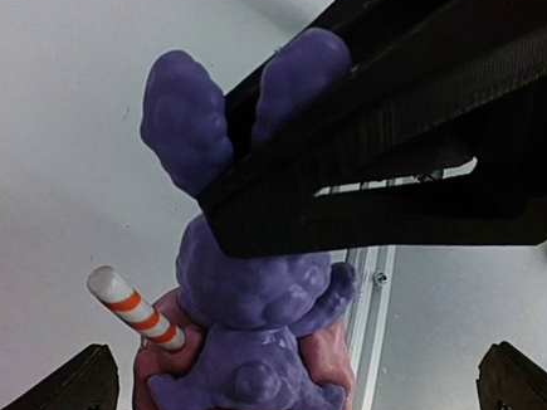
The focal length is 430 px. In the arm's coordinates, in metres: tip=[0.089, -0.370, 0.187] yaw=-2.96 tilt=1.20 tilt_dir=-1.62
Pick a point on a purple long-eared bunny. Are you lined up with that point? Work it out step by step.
Purple long-eared bunny: pixel (257, 306)
Where the gripper would land if it went straight down: (298, 376)
Offset right in the image ≈ -0.018 m
Offset up in the image ≈ 0.010 m
Image right, in the arm's axes = (cos(yaw), sin(yaw)) = (cos(-2.96), sin(-2.96)) = (-0.984, -0.181)
Image up, in the arm's axes = (-sin(yaw), cos(yaw)) = (0.181, -0.984)
Move = offset right × image right + offset up × image up = -0.018 × (-0.984, -0.181) + 0.010 × (0.181, -0.984) = (0.020, -0.007) m
New position = tip + move = (0.089, -0.370) + (0.020, -0.007) = (0.109, -0.377) m
Distance to move = √(0.020² + (-0.007)²) = 0.021 m
Lined up (within 0.02 m)? 0.021 ≥ 0.02, so no
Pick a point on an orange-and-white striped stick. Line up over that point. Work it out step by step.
Orange-and-white striped stick: pixel (112, 291)
Where the gripper would land if it went straight down: (298, 376)
Offset right in the image ≈ -0.048 m
Offset up in the image ≈ 0.006 m
Image right, in the arm's axes = (cos(yaw), sin(yaw)) = (cos(-2.96), sin(-2.96)) = (-0.984, -0.181)
Image up, in the arm's axes = (-sin(yaw), cos(yaw)) = (0.181, -0.984)
Move = offset right × image right + offset up × image up = -0.048 × (-0.984, -0.181) + 0.006 × (0.181, -0.984) = (0.048, 0.003) m
New position = tip + move = (0.089, -0.370) + (0.048, 0.003) = (0.137, -0.367) m
Distance to move = √(0.048² + 0.003²) = 0.048 m
Lined up before the move (within 0.02 m)? 0.048 ≥ 0.02, so no
